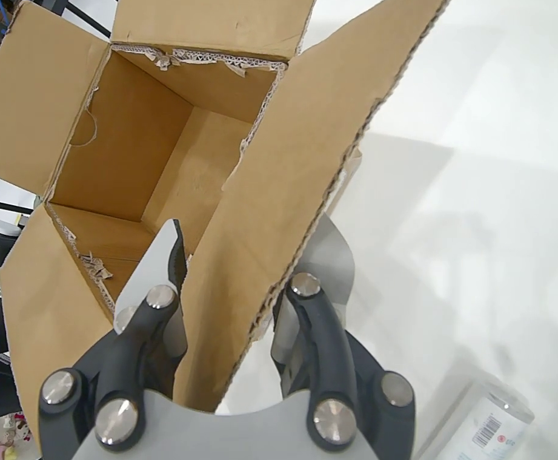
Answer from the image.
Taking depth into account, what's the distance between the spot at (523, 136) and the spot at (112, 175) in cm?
Around 49.1 centimetres.
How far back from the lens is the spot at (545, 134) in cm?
That's 23.9 centimetres.
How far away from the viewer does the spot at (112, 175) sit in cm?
42.3 centimetres, roughly.
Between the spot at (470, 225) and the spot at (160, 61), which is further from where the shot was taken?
The more distant is the spot at (160, 61).
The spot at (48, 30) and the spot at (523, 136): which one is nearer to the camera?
That would be the spot at (523, 136).
